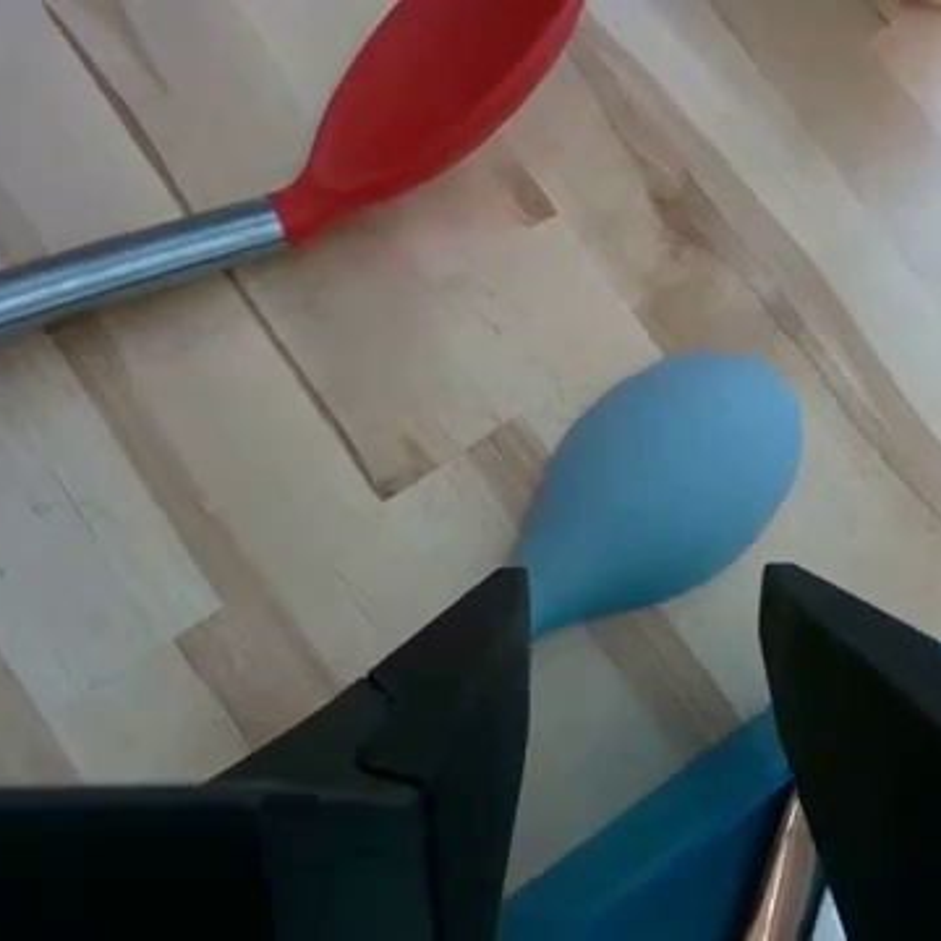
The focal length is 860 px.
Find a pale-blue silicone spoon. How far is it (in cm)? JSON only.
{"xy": [675, 461], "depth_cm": 22.3}
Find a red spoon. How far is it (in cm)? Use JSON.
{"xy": [456, 61], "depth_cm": 21.2}
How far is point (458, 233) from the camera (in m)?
0.24
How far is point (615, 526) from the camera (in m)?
0.22
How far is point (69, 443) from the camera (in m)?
0.20
